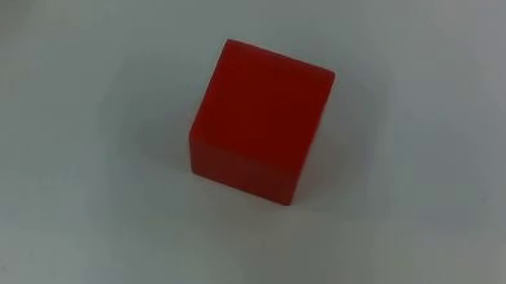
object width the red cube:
5 centimetres.
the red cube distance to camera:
33 centimetres.
